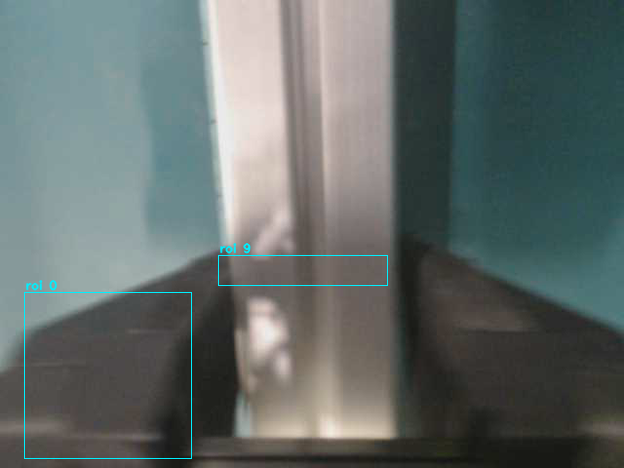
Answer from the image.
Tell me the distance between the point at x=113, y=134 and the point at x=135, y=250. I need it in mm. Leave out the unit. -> 31
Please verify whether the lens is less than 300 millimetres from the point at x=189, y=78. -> Yes.
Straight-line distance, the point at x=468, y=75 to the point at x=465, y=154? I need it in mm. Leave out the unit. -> 20
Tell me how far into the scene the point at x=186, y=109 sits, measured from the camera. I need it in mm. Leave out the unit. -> 156
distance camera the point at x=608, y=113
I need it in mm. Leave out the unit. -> 158
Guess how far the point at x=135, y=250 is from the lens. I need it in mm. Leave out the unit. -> 169
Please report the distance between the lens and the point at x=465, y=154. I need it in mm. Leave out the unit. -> 161
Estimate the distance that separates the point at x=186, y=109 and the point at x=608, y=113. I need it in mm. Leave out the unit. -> 105
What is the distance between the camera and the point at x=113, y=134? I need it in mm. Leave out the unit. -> 158
